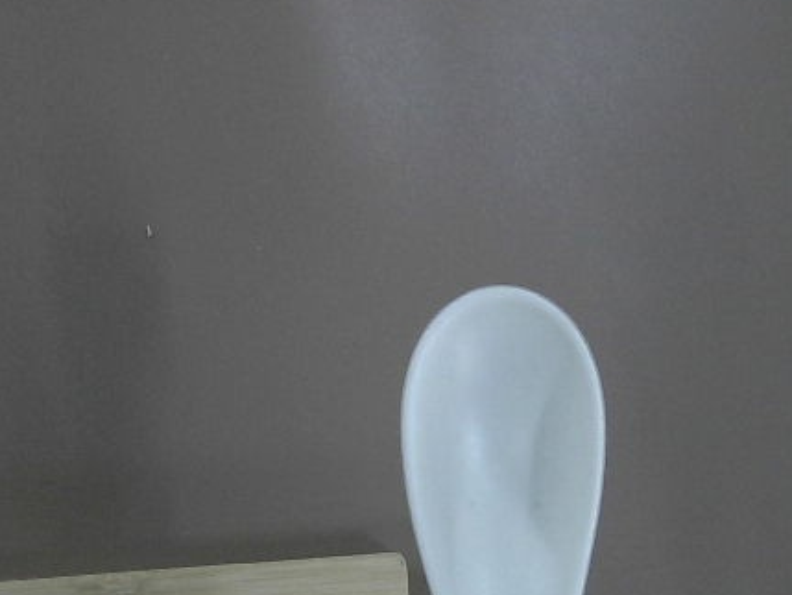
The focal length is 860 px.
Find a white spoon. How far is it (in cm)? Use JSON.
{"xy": [503, 398], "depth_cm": 17.1}
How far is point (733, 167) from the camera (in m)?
0.34
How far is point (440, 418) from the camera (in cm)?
16.7
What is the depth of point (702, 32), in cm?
35.2
